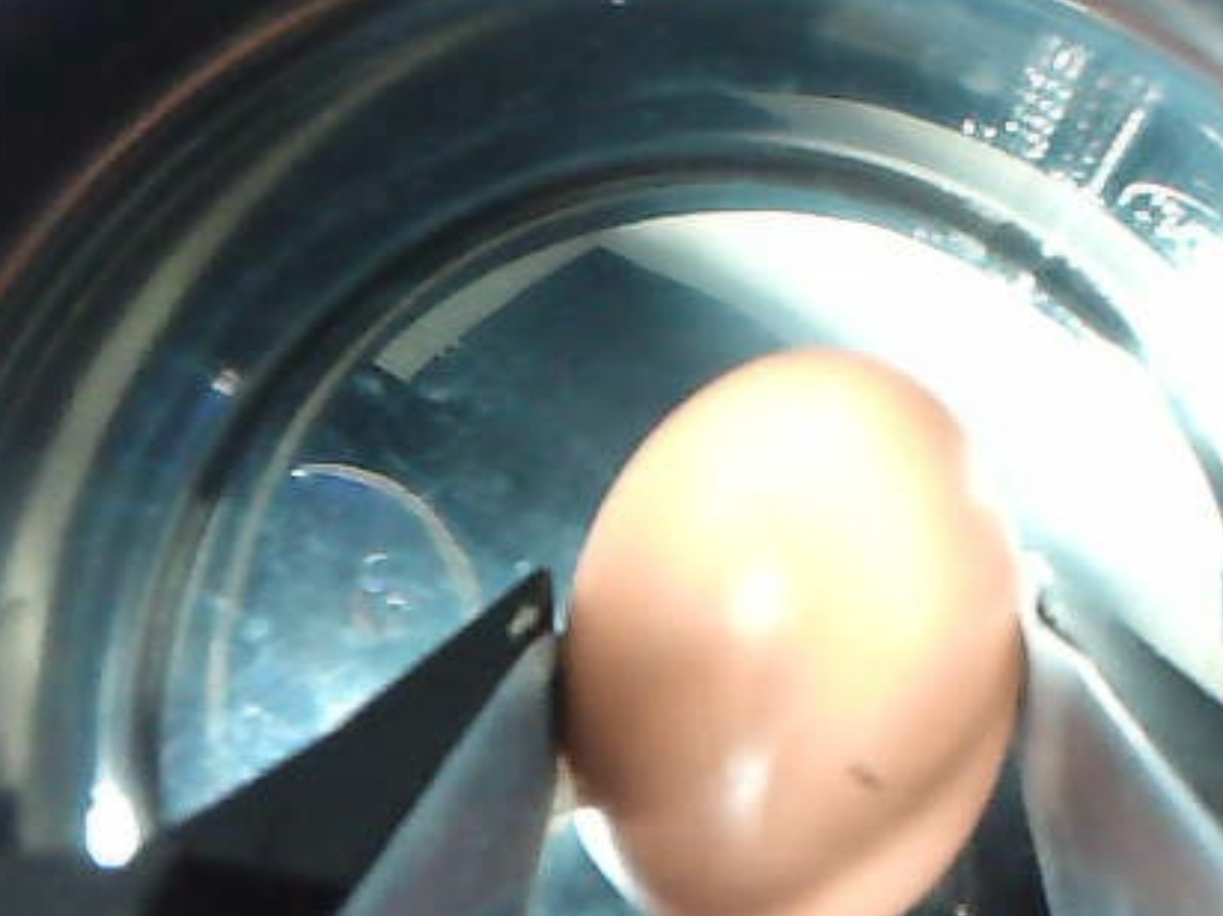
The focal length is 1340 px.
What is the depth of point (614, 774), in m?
0.11
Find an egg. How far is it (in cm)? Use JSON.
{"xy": [790, 640], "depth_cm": 10.4}
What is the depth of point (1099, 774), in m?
0.11
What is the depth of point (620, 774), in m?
0.11
